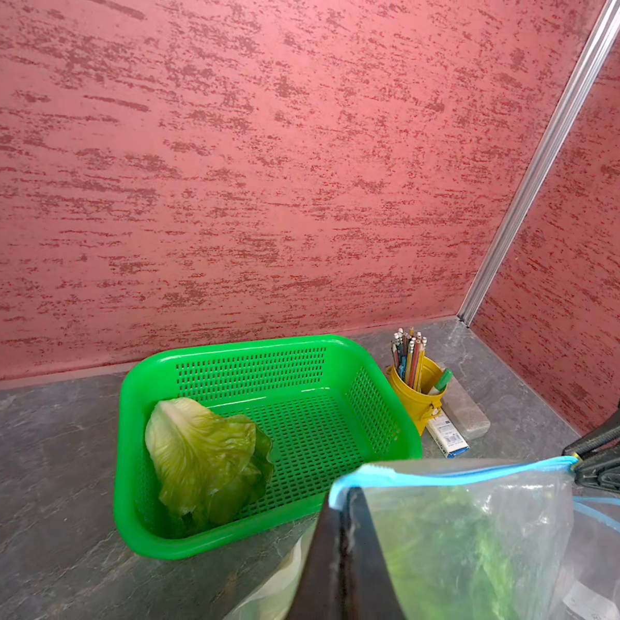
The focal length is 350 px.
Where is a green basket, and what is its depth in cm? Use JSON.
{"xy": [311, 388], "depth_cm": 64.2}
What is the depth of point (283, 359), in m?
0.594
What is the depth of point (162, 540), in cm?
32.9
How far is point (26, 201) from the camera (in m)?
0.425
